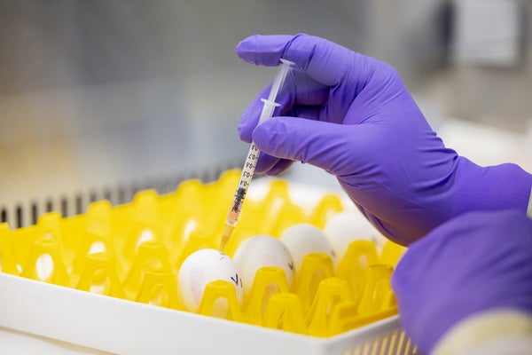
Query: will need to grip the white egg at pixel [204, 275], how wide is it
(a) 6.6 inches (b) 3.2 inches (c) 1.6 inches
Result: (c)
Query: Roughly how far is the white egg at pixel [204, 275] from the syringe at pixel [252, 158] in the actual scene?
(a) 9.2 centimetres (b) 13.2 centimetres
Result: (a)
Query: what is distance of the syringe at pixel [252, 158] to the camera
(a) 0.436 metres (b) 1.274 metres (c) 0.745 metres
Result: (c)
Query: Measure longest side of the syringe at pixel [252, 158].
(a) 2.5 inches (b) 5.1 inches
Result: (b)
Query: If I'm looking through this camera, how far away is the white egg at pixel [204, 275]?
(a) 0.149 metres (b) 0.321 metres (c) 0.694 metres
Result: (c)
